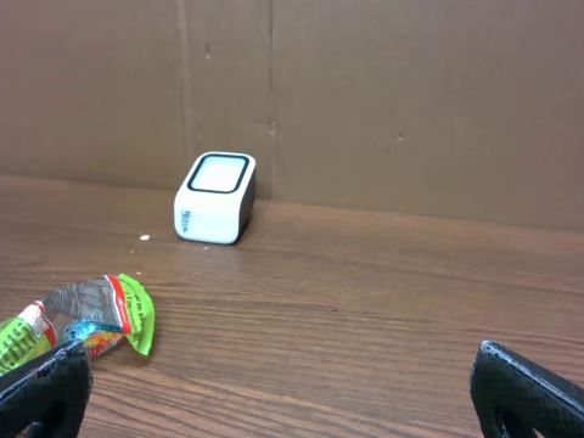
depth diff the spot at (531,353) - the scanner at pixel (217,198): -15 centimeters
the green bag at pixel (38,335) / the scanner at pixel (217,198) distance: 27 centimeters
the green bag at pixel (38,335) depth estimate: 28 centimeters
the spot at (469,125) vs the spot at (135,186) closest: The spot at (469,125)
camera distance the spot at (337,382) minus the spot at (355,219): -28 centimeters
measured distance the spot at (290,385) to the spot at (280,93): 42 centimeters
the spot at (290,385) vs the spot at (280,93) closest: The spot at (290,385)
